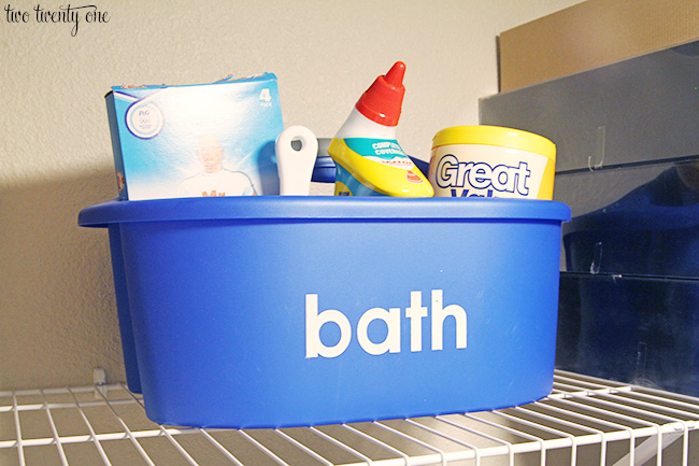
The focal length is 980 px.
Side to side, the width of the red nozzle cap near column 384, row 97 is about 2.9 centimeters.
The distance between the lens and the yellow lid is 78.7 centimeters.
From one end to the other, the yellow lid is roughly 9.6 centimeters.
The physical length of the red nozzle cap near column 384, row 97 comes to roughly 5.2 centimeters.
